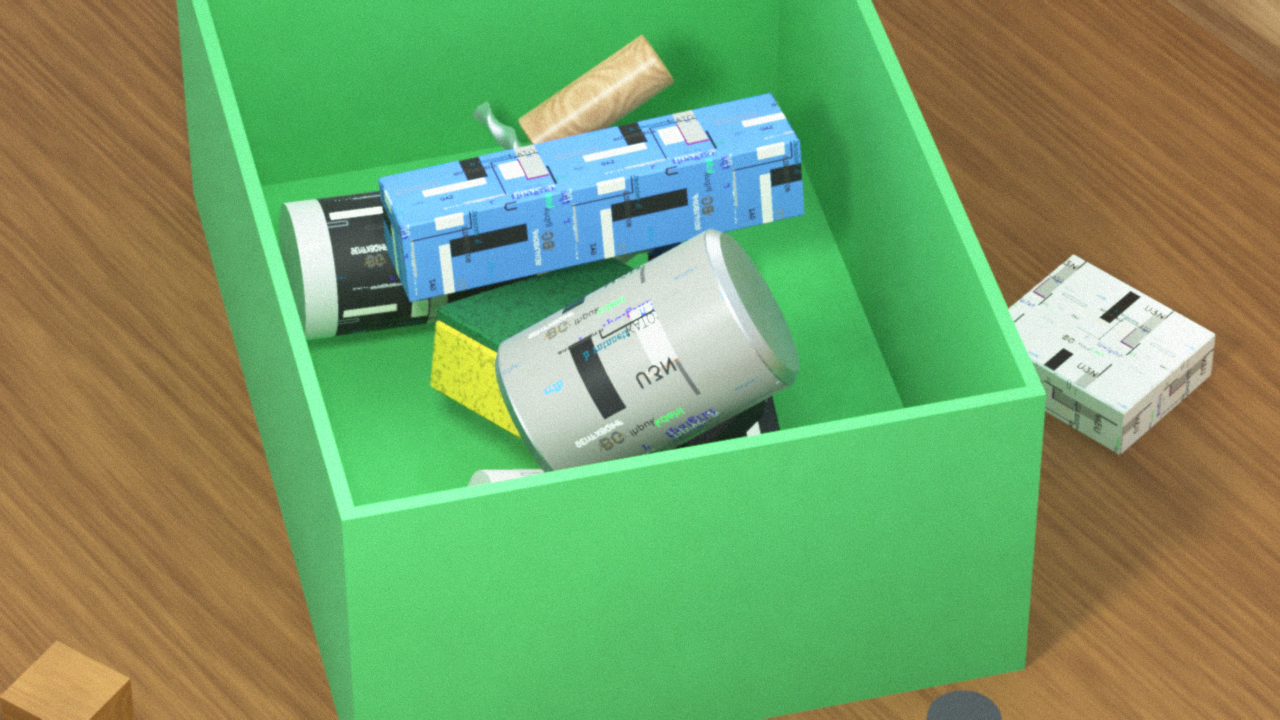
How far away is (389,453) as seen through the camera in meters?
2.25

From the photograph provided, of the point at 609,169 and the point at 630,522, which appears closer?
the point at 630,522

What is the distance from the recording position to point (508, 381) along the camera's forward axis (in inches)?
80.11

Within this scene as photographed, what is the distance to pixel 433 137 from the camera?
238.8 cm

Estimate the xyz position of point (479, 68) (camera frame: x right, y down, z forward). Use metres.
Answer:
(-0.078, -0.141, 2.365)

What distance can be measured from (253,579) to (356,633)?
17.3 centimetres

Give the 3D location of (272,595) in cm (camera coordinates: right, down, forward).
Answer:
(-16.5, 10.6, 218.9)

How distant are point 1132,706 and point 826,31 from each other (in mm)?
366

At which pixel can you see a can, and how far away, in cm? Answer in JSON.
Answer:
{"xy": [648, 358], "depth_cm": 201.5}

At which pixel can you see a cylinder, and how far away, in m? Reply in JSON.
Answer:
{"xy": [600, 95], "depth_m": 2.246}

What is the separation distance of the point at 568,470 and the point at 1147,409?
360mm

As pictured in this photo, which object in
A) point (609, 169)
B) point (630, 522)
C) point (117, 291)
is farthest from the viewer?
point (117, 291)

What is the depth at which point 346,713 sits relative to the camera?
2098 millimetres

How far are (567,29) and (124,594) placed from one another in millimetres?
372

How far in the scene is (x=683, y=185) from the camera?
7.192 feet

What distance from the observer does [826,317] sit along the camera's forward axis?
231.4 centimetres

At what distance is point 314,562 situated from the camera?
6.958 feet

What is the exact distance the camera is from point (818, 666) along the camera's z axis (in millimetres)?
2120
